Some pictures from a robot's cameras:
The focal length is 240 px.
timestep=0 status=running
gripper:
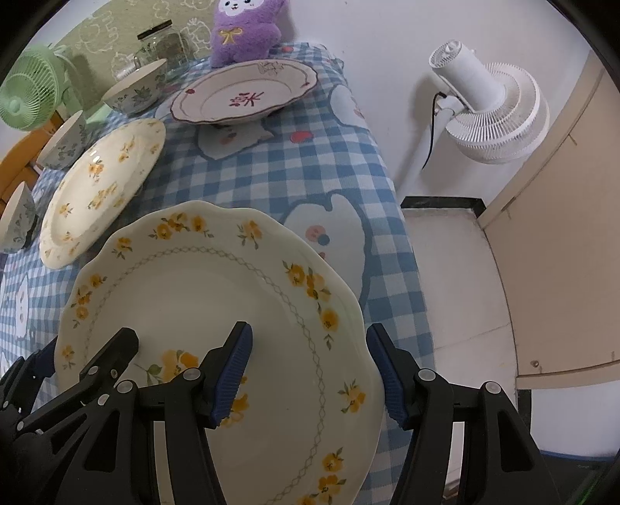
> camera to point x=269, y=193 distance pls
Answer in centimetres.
18.2 centimeters
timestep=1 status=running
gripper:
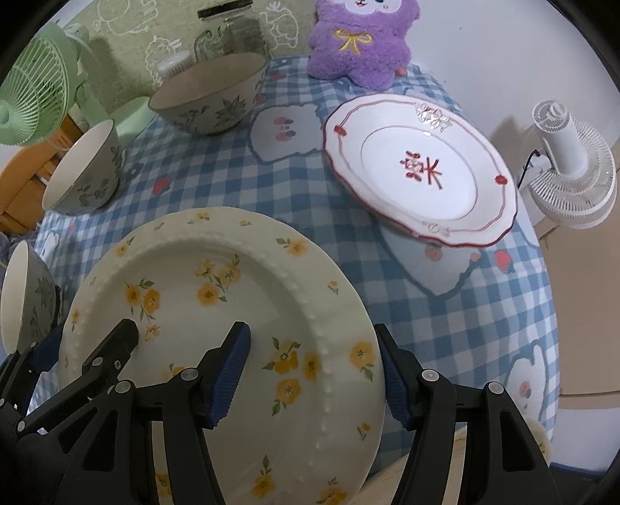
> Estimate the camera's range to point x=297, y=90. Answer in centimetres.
24.4 centimeters
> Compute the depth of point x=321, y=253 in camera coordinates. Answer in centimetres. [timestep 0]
16.2 centimeters
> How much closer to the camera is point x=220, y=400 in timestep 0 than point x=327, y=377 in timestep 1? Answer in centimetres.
2.3 centimeters
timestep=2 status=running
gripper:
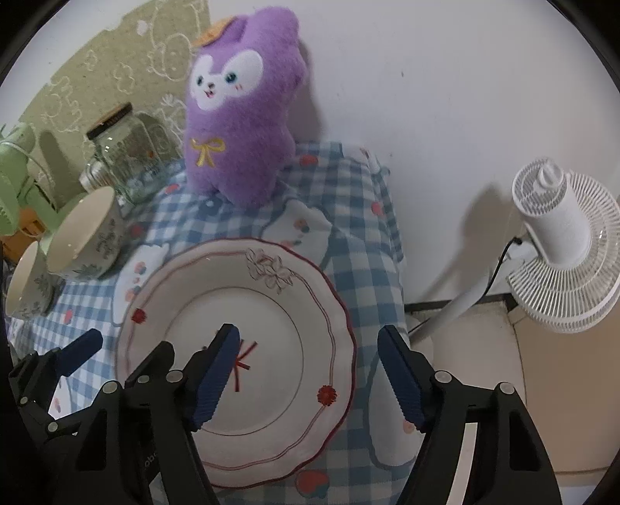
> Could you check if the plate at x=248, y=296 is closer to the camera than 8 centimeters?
No
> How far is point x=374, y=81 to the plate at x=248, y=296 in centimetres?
29.2 centimeters
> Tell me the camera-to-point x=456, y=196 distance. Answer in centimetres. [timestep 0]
95.2 centimeters
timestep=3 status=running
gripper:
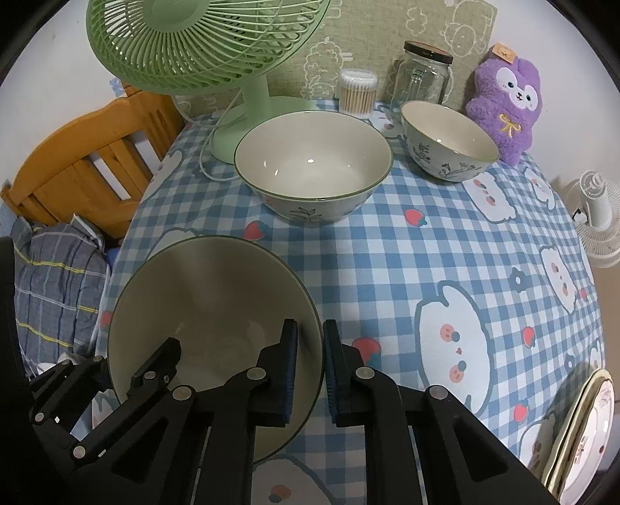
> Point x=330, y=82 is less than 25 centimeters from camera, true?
No
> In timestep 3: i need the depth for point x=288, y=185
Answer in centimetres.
21.6 centimeters
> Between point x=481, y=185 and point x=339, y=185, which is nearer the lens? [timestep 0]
Point x=339, y=185
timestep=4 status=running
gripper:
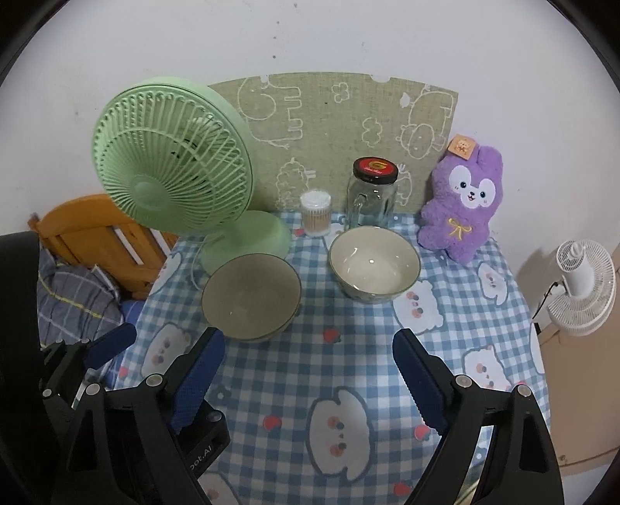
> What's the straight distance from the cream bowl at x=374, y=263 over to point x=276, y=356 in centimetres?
19.7 centimeters
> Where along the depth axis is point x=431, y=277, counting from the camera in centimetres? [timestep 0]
92.7 centimeters
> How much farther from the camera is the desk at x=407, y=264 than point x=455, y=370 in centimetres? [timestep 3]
4.5 centimeters
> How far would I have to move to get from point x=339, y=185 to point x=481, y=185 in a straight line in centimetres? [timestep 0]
107.0 centimeters
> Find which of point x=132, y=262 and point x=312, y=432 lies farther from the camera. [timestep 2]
Point x=132, y=262
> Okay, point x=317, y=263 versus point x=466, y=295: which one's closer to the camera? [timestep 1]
Point x=317, y=263
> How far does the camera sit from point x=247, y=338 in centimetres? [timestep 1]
11.6 centimeters
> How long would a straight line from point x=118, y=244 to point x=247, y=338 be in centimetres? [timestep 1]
11.5 centimeters
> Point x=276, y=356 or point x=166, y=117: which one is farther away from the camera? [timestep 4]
Point x=276, y=356
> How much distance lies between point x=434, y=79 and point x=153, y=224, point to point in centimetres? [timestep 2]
40.8 centimeters
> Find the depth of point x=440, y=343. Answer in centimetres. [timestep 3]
16.8 centimeters
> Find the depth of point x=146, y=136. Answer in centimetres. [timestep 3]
35.2 centimeters
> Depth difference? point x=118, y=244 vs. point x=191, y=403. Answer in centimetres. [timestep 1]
6.7 centimeters
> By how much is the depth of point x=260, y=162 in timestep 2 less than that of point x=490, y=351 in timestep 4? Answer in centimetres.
6.5 centimeters
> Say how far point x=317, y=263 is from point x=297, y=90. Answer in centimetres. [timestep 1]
25.9 centimeters
